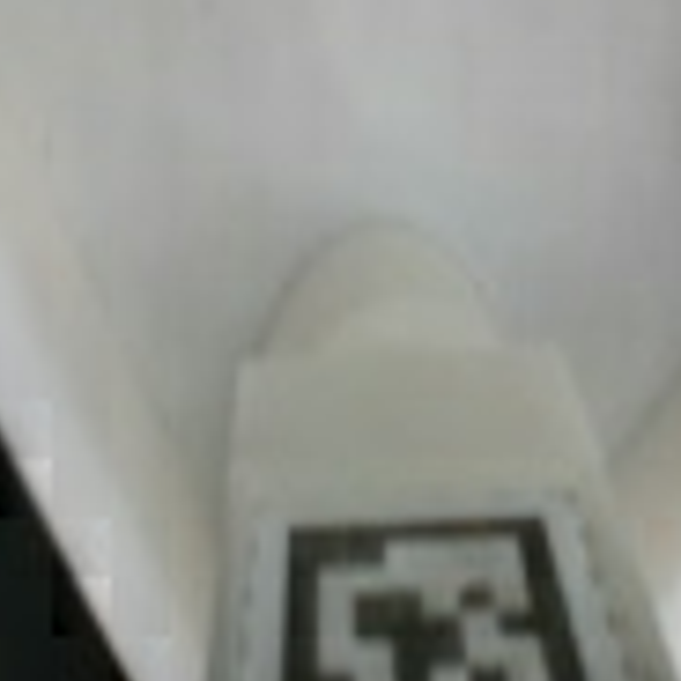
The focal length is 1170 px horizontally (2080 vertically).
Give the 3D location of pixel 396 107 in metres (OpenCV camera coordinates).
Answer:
(0.007, -0.016, 0.140)

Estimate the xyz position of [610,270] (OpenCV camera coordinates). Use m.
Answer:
(0.033, -0.005, 0.145)

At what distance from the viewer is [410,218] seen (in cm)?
14.2

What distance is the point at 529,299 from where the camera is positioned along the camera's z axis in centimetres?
14.5

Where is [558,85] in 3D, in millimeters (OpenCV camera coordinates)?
(26, -17, 142)

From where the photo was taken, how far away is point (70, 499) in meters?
0.116

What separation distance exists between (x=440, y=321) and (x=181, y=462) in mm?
33

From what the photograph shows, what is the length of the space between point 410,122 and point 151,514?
0.136 ft

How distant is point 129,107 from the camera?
0.138 m

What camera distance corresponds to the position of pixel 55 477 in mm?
115

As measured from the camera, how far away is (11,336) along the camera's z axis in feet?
0.373

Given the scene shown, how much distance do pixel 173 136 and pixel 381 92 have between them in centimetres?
2.5

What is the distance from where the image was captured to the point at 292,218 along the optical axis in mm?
141

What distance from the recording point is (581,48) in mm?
141

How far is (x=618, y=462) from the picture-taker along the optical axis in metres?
0.146

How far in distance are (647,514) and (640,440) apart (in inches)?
0.47
